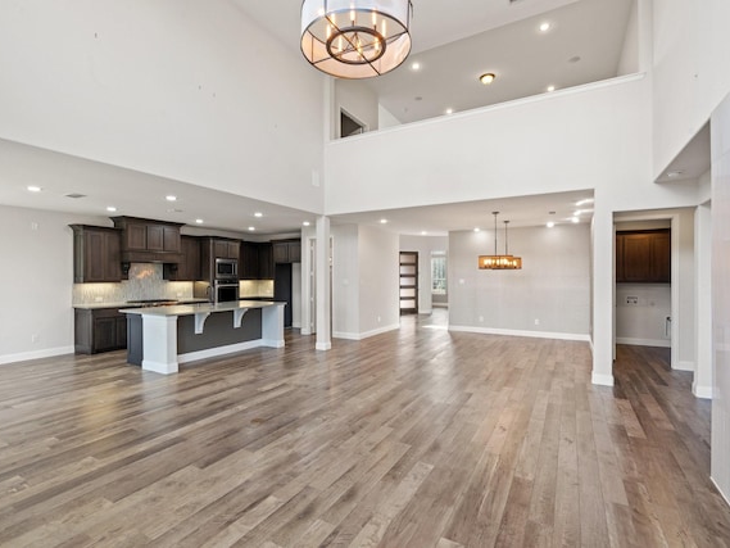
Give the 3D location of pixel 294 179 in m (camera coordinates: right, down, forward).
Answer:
(-1.20, -1.61, 6.34)

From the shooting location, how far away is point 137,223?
7.42 metres

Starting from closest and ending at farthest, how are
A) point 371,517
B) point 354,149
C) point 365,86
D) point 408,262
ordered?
point 371,517
point 354,149
point 365,86
point 408,262

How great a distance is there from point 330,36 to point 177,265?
6.73 m

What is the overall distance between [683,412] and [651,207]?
7.90 ft

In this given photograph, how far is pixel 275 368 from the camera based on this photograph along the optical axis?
18.4 ft

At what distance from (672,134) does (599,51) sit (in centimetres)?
440

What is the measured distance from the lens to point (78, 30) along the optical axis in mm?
3509

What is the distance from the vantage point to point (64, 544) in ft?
6.40

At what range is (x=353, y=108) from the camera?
803 cm

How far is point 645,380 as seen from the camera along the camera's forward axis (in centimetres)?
510

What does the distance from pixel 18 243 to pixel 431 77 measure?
8.23 m

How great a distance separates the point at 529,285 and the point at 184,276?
7.96m

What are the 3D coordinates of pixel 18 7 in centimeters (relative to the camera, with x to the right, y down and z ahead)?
(-292, -225, 312)

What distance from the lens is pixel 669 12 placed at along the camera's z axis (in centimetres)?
372

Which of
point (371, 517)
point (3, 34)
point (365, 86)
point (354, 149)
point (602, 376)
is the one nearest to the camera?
point (371, 517)

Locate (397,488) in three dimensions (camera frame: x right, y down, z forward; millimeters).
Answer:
(212, 1425, 2497)

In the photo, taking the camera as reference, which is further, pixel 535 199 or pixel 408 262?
pixel 408 262

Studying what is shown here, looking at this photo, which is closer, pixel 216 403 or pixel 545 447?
pixel 545 447

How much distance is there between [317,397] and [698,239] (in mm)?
4912

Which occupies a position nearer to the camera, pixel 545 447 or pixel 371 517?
pixel 371 517

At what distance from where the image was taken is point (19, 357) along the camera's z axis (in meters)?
6.22

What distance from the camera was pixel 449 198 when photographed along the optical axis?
233 inches
